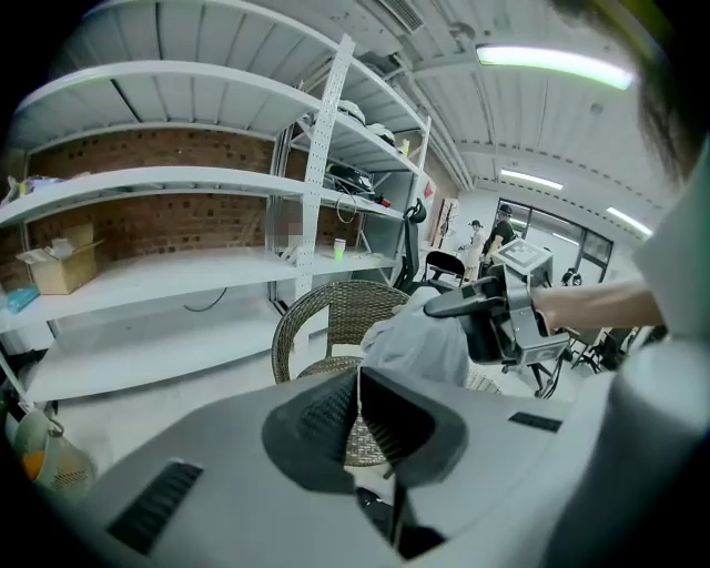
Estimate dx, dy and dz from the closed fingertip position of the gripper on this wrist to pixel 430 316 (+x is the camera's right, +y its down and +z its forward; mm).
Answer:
(100, -11, 115)

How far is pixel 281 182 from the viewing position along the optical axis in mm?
611

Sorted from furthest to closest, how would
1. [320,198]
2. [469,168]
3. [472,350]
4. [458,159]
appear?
[469,168] → [458,159] → [320,198] → [472,350]

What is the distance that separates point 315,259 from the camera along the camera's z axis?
1.102m

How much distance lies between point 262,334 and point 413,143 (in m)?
3.055

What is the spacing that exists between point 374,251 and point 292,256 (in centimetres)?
109.5

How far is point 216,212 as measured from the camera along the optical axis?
919 millimetres

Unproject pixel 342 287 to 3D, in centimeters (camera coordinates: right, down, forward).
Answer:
(-5.0, 0.4, 62.8)

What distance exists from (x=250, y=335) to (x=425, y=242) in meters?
3.272

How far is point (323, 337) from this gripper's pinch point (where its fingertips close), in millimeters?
1264

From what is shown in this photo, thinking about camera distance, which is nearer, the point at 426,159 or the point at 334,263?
the point at 334,263

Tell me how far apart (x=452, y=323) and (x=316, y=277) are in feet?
5.250

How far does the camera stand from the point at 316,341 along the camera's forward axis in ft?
4.093

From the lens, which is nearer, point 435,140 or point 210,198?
point 210,198

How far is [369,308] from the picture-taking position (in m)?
0.650

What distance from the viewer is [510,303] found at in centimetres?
14.9

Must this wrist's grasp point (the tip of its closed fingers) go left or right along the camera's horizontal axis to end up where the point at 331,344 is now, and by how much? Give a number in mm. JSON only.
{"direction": "left", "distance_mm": 105}

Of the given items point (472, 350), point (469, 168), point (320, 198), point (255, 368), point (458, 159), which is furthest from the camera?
point (469, 168)

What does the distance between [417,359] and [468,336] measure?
0.083 metres

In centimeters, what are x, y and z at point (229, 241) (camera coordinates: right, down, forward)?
(-94.5, -34.2, 105.5)

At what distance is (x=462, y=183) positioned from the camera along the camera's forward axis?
350.2 centimetres

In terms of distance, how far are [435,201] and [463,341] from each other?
3785 millimetres

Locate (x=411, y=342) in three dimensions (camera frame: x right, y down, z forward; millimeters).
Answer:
(75, 75, 214)

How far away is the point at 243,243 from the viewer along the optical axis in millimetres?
1140

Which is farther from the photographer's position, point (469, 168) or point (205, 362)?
point (469, 168)

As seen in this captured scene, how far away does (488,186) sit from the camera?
134.77 inches

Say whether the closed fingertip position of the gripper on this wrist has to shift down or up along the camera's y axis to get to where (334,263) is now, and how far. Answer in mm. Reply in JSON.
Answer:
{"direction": "up", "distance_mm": 207}
